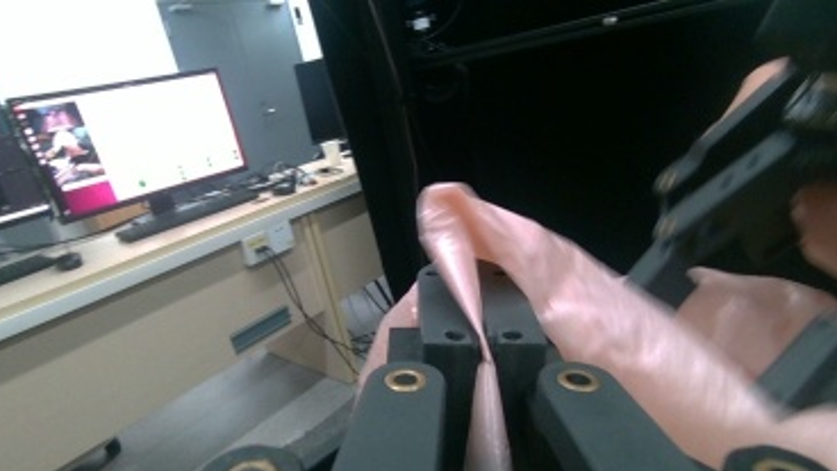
what length is the monitor at (133, 139)
[A] 128cm
[B] 276cm
[C] 27cm
[D] 59cm
D
